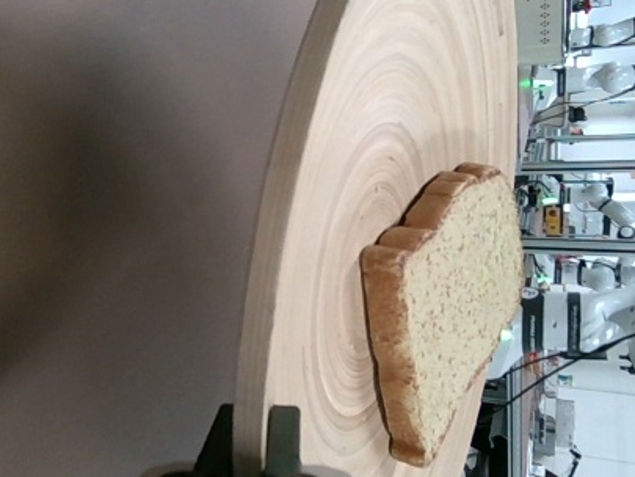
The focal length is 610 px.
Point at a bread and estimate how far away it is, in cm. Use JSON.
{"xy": [446, 298], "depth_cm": 26.6}
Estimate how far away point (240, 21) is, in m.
0.37
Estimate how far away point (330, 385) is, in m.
0.21
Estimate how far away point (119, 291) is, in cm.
28.0
